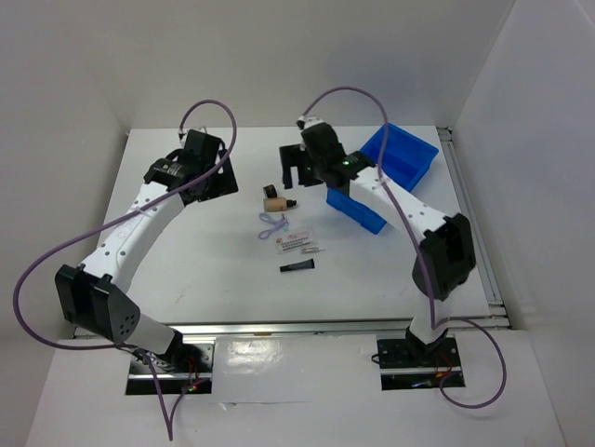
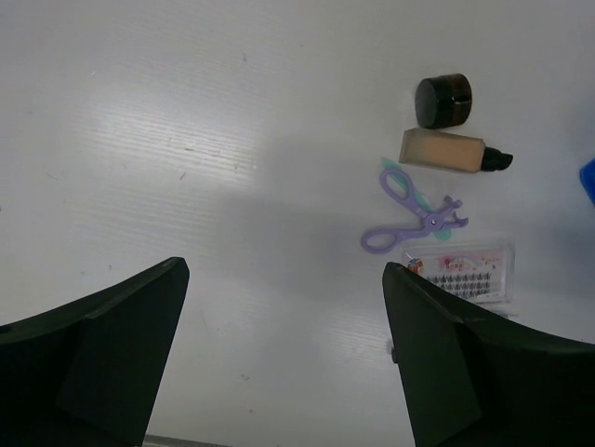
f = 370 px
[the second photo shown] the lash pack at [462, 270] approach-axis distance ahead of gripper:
124 mm
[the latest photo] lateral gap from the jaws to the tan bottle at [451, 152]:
142 mm right
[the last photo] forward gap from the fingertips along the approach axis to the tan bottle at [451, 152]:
177 mm
